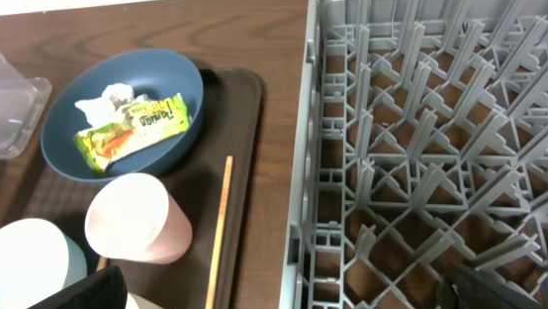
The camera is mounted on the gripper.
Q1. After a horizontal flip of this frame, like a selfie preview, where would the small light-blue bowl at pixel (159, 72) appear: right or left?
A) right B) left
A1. A) right

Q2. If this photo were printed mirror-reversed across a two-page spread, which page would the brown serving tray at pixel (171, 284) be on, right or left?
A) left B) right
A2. B) right

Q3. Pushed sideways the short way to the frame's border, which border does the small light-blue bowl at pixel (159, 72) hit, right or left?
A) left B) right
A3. A) left

